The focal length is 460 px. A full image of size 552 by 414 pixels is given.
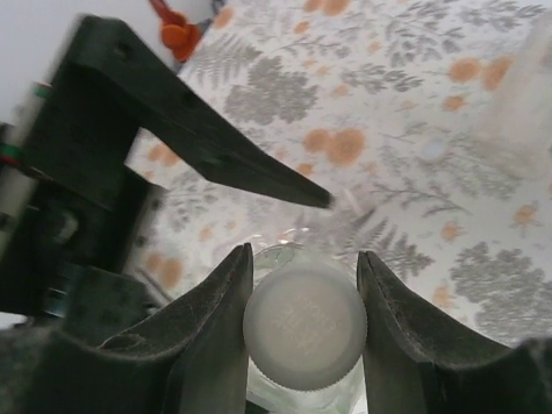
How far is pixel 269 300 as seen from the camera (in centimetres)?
11.7

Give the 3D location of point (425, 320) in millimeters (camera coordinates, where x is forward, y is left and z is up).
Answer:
(86, -29, -22)

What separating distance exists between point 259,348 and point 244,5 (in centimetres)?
68.8

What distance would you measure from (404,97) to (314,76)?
134 millimetres

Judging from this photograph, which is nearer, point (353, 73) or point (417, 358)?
point (417, 358)

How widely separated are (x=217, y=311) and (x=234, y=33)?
2.187 ft

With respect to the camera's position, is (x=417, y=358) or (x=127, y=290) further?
(x=127, y=290)

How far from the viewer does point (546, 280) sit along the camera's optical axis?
0.333m

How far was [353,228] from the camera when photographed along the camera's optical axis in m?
0.449

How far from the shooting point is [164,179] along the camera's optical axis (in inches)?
25.78

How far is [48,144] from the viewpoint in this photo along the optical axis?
0.165 m

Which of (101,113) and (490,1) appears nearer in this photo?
(101,113)

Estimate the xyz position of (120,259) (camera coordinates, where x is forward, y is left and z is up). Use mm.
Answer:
(220, 72, -25)

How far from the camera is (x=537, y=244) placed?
0.346 m

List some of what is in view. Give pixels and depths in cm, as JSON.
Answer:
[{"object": "white bottle cap", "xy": [303, 327], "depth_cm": 11.4}]

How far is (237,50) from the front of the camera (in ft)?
2.206

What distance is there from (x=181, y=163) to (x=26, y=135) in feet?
1.613

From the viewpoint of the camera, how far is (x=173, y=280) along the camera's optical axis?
56.9 centimetres
